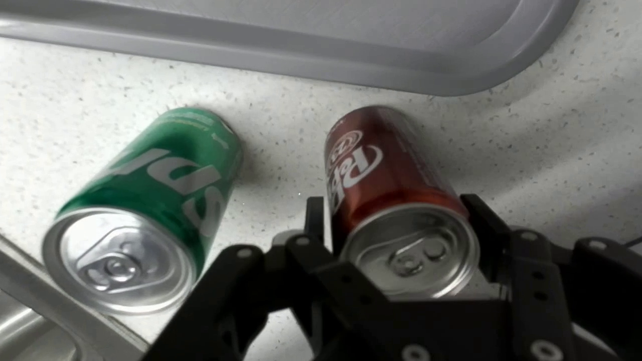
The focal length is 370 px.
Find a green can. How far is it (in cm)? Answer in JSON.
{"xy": [155, 181], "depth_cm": 13.9}
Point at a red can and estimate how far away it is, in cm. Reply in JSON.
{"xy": [389, 175], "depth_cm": 14.4}
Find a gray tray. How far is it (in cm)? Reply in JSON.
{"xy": [310, 55], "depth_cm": 18.7}
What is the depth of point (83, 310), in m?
0.288
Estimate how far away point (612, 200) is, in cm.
25.6
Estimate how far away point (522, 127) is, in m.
0.227
